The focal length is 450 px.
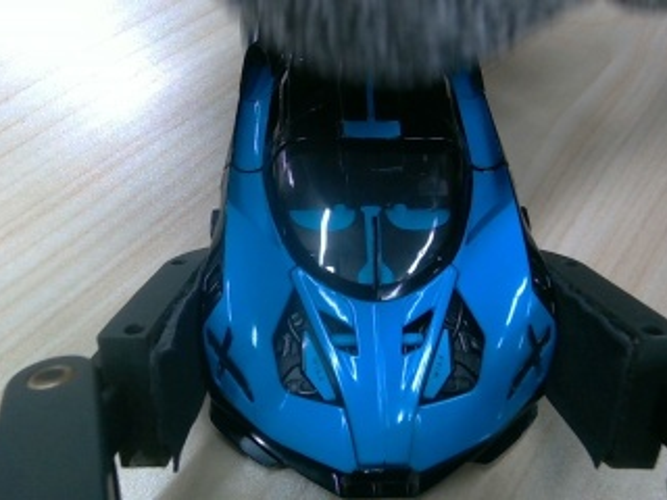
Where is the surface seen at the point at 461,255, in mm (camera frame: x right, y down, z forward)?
(23, 1, 81)

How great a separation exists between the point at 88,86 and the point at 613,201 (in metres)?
0.166

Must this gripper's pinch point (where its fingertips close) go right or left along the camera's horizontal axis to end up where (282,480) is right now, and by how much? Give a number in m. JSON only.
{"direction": "left", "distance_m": 0.018}

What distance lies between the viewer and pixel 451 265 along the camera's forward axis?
0.080 m

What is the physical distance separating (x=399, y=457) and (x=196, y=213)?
0.083 m

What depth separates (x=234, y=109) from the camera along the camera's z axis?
0.143 meters

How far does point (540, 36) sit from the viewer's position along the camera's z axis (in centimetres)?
16.6

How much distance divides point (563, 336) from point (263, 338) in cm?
5.0

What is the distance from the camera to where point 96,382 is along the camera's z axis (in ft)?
0.177

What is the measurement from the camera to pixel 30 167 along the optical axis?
129 mm

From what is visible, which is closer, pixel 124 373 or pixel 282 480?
pixel 124 373

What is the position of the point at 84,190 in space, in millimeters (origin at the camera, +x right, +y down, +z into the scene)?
(-70, -17, 125)

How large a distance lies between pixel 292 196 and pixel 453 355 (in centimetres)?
4.0

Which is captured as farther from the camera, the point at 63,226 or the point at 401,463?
the point at 63,226

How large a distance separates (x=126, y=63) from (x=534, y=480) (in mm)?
170

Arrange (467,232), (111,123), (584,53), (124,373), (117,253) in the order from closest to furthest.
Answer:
(124,373), (467,232), (117,253), (111,123), (584,53)

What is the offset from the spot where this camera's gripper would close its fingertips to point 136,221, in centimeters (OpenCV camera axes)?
(-6.1, -1.4, 0.8)

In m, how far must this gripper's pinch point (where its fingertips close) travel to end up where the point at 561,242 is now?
0.054

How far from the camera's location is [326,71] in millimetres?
93

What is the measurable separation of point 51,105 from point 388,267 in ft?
0.424

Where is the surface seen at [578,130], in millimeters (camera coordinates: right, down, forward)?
(76, -37, 142)

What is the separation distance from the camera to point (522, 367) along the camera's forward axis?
74 millimetres

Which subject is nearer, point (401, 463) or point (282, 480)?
point (401, 463)

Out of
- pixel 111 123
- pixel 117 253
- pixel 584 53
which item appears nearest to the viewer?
pixel 117 253

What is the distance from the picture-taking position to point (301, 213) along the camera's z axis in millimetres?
83

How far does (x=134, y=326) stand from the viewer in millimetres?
64

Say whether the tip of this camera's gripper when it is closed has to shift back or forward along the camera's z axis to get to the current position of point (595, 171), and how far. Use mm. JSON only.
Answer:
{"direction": "forward", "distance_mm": 21}
